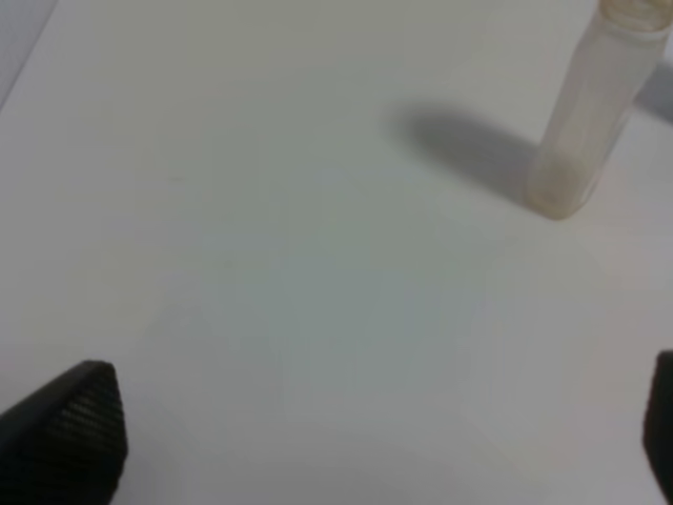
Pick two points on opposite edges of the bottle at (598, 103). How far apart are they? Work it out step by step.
Real span ~ 3.9 cm
Endpoints: (562, 86), (626, 117)
Apparent span = sqrt((626 - 562)**2 + (117 - 86)**2) = 71 px
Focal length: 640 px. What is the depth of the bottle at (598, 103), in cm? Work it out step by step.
Depth = focal length * real span / apparent span = 640 * 3.9 / 71 = 35.2 cm
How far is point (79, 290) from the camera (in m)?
0.357
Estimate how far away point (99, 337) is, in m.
0.338
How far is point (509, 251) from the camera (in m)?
0.380
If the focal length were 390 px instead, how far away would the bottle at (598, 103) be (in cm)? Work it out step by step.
Depth = focal length * real span / apparent span = 390 * 3.9 / 71 = 21.4 cm
